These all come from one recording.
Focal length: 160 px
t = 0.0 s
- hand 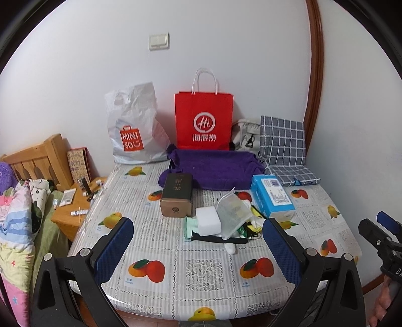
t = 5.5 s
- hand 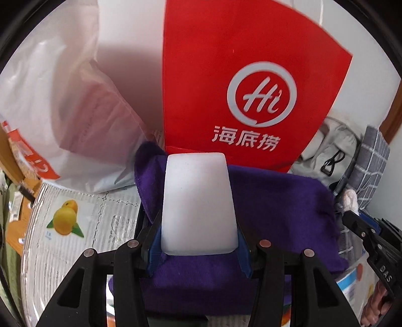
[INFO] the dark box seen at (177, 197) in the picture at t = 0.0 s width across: 3.1 inches
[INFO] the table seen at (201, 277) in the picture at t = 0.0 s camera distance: 10.8 inches
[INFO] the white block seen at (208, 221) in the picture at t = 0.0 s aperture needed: 2.0 inches
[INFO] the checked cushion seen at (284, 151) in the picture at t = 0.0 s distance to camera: 23.7 inches
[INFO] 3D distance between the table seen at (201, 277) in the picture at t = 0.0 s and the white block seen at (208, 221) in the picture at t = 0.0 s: 5.0 inches
